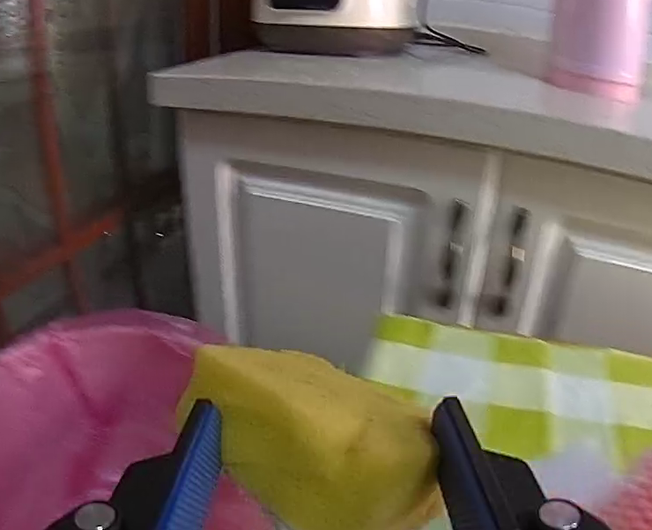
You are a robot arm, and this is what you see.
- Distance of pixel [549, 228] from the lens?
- 52.8 cm.
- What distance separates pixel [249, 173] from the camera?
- 63.5 cm.
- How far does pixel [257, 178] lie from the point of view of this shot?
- 63.4 cm.
